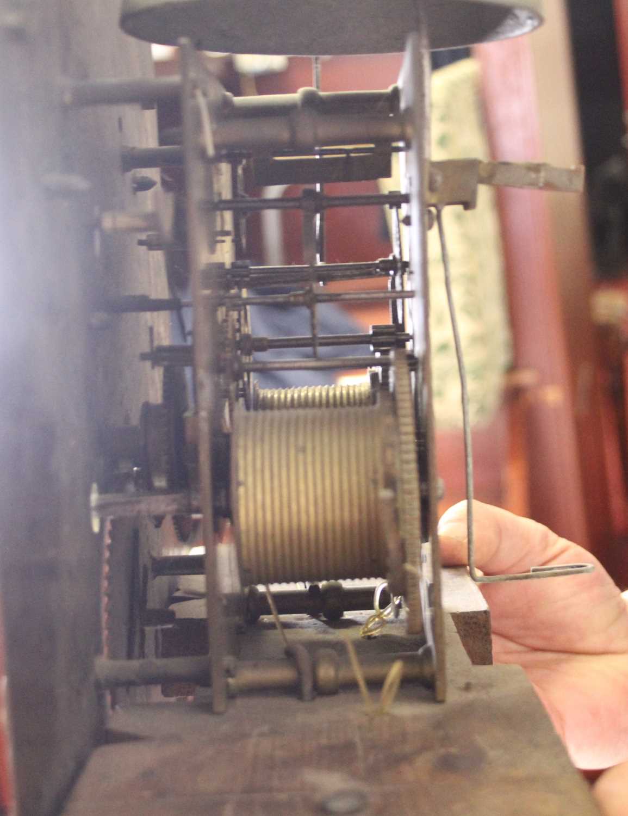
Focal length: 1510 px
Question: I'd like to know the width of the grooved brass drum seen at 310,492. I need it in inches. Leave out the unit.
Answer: 1.7

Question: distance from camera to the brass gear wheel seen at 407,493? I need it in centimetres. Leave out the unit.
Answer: 36.8

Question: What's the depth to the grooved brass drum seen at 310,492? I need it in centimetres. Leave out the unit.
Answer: 37.7

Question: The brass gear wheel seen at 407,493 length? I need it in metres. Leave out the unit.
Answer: 0.070

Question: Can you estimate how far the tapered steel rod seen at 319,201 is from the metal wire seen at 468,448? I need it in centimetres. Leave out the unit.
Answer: 7.9

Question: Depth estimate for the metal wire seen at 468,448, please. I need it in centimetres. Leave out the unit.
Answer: 40.0

